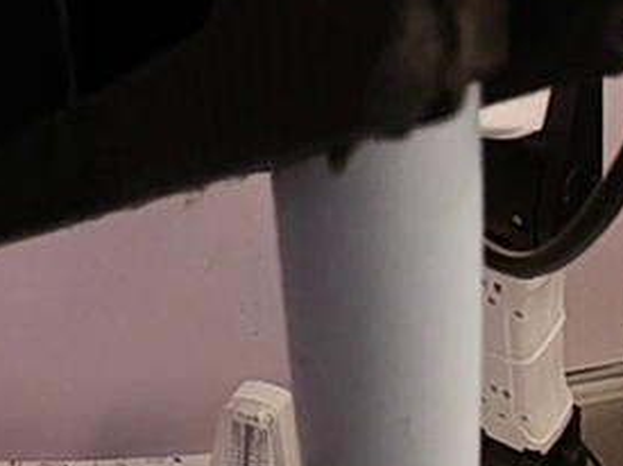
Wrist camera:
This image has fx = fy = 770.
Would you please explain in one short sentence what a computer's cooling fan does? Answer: It moves air through the computer to carry heat away from its parts.
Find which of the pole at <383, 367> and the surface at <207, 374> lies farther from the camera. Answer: surface at <207, 374>
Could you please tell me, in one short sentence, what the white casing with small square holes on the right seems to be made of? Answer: It seems to be made of plastic.
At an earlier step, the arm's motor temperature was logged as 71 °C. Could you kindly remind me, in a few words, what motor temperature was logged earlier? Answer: 71 °C
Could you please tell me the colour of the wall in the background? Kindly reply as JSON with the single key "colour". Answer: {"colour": "pink"}
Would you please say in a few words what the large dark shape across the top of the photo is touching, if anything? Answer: A pale, smooth column
